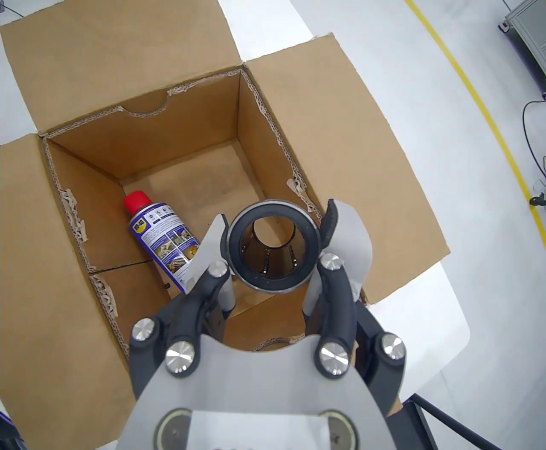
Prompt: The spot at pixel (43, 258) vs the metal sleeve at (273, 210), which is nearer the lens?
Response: metal sleeve at (273, 210)

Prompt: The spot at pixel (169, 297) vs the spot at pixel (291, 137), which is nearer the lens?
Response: spot at pixel (291, 137)

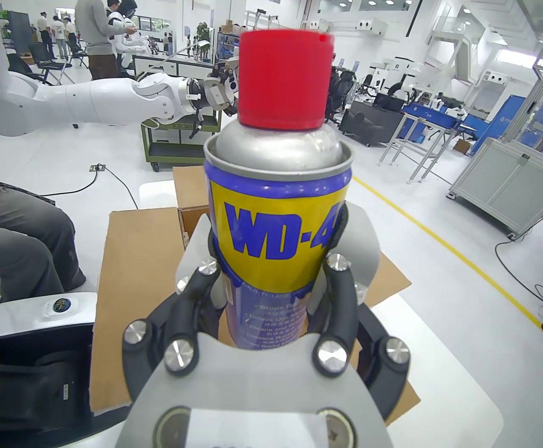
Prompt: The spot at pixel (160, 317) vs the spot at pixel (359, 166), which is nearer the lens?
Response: spot at pixel (160, 317)

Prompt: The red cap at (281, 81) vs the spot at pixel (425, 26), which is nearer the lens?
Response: red cap at (281, 81)

